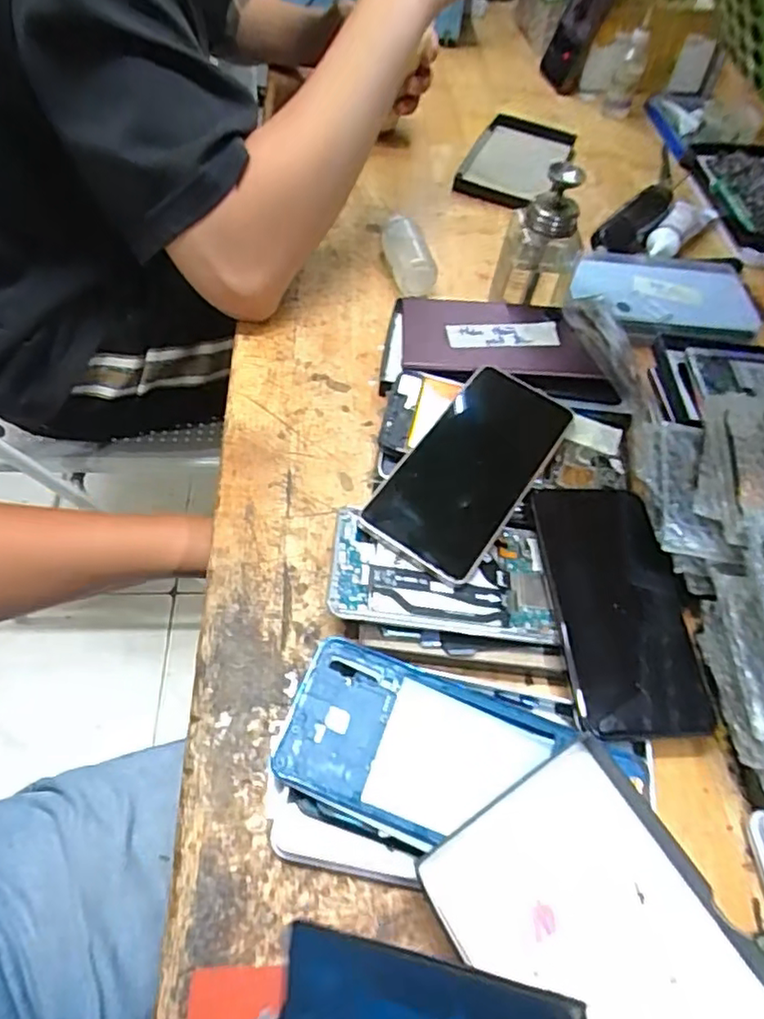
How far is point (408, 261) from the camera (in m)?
0.54
